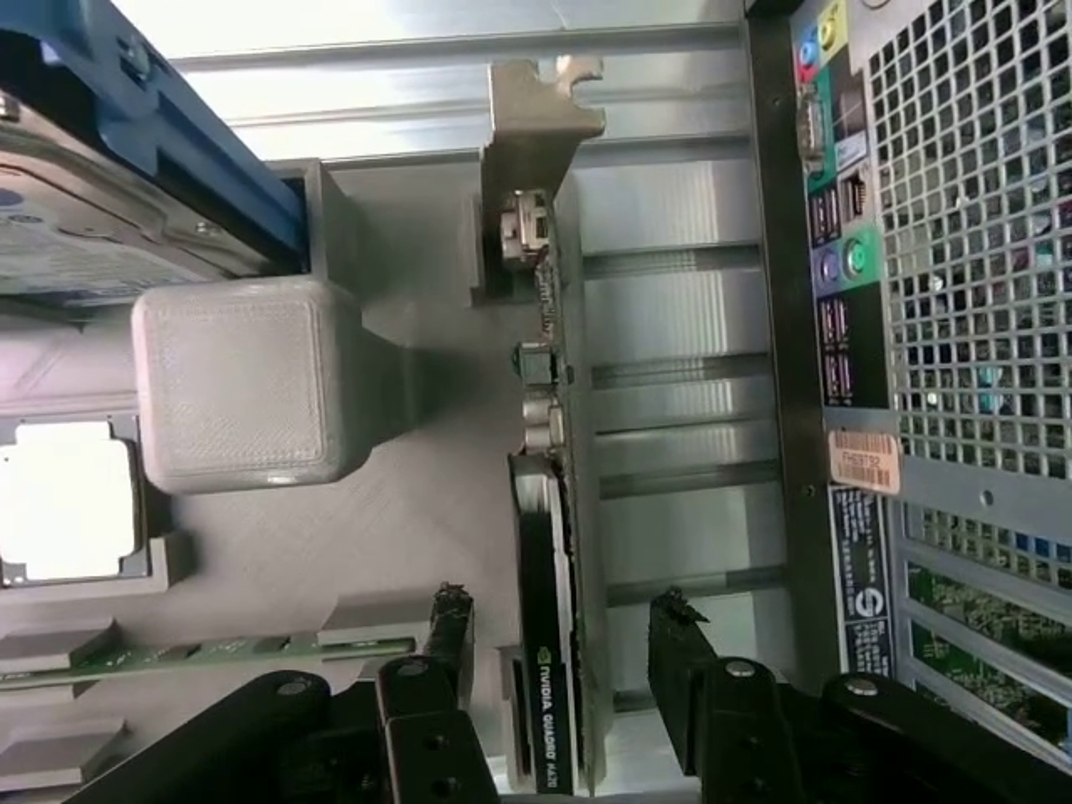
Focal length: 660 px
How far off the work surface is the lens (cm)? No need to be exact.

approx. 23 cm

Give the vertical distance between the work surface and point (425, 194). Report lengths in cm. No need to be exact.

approx. 0 cm

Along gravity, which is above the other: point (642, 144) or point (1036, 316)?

point (1036, 316)

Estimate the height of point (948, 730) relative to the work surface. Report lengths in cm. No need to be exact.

approx. 15 cm

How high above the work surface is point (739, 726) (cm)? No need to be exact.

approx. 15 cm

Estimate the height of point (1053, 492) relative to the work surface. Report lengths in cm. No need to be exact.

approx. 11 cm

